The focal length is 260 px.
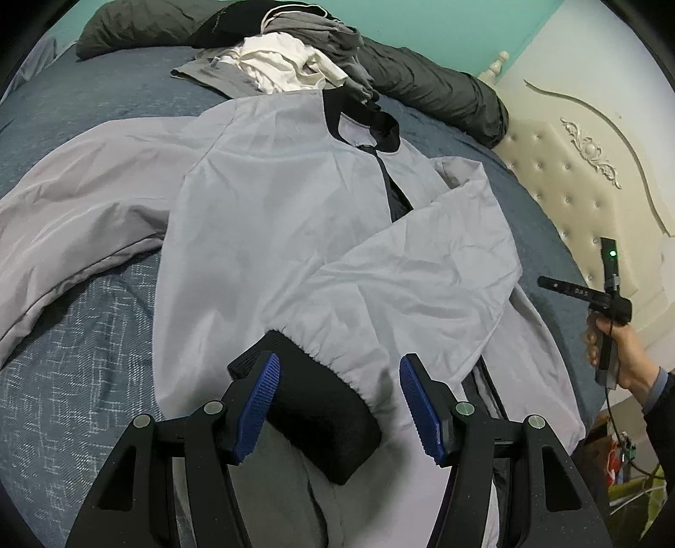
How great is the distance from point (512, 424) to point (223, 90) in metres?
0.494

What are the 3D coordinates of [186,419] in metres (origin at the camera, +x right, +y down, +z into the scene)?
(-0.050, 0.044, 0.066)

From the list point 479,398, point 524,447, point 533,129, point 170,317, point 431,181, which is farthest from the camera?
point 533,129

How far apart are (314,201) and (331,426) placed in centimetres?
18.4

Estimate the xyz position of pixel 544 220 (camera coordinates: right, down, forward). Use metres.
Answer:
(0.773, -0.245, 0.727)

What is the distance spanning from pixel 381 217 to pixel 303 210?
0.290 feet

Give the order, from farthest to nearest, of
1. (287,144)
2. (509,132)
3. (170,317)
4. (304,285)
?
(509,132), (287,144), (304,285), (170,317)

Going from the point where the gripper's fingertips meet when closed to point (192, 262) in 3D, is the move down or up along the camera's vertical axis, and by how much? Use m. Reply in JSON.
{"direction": "up", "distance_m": 0.049}

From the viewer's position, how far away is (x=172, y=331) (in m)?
0.122

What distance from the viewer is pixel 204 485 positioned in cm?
4.1

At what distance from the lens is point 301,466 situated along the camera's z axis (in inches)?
4.37

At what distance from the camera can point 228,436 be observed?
61 mm

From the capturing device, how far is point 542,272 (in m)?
0.488

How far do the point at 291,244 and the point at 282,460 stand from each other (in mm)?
150

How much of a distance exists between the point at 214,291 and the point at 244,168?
0.120 m

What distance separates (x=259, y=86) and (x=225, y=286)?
1.304 ft

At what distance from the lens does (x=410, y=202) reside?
1.034ft

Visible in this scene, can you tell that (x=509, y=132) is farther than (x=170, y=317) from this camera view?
Yes

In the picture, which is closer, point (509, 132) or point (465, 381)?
point (465, 381)

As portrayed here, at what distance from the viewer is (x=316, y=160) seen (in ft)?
0.827

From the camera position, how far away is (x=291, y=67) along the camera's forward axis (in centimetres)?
33.8

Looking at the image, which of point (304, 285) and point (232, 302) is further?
point (304, 285)

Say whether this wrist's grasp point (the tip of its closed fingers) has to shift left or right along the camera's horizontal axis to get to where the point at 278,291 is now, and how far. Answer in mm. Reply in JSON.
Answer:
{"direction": "left", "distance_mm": 40}

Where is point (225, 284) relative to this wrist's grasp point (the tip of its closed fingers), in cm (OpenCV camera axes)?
(-7.2, -3.6, 2.4)

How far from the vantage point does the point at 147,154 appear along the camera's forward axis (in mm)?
153

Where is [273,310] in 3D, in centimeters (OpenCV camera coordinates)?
(-4.2, 1.6, 16.4)

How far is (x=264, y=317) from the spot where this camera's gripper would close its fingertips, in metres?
0.057
